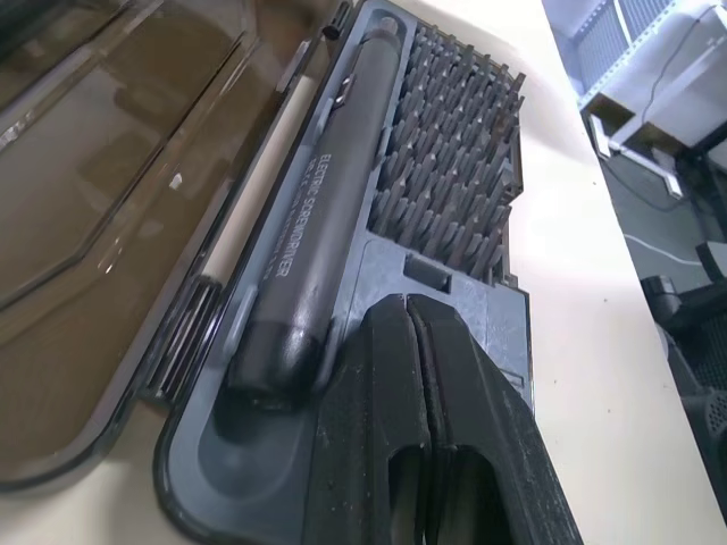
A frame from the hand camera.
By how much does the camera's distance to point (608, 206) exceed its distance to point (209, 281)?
~0.112 metres

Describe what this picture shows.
A black gripper is held over an open case on a white table, with a dark electric screwdriver and rows of bits inside the case.

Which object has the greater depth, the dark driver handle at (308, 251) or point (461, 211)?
Point (461, 211)

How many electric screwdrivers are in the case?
There is one electric screwdriver in the case.

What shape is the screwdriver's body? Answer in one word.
Cylindrical

